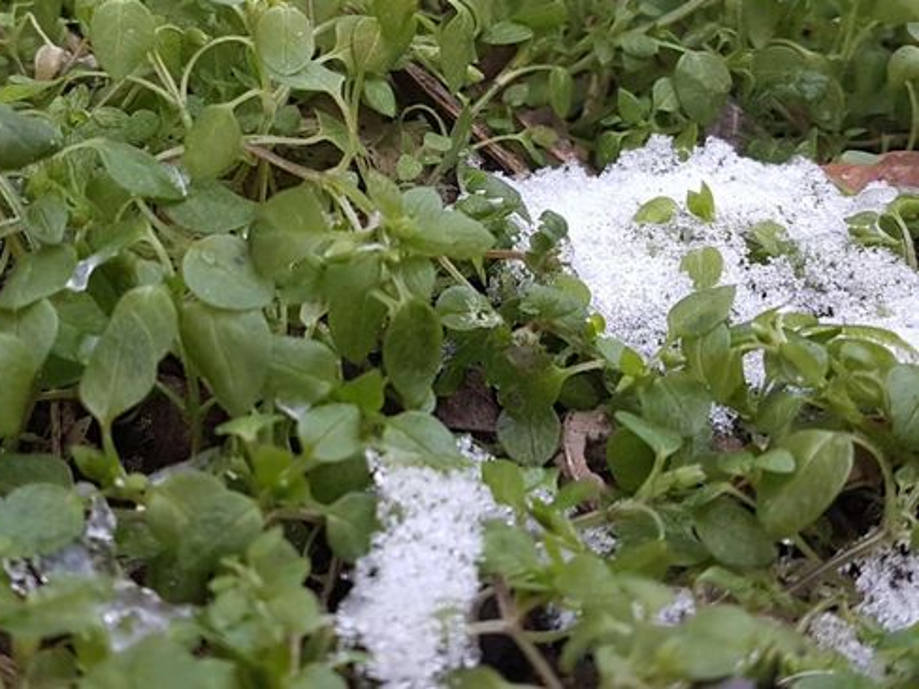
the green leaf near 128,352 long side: 0.017 m.
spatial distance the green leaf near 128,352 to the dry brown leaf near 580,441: 0.062 m.
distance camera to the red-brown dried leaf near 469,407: 0.265 m.
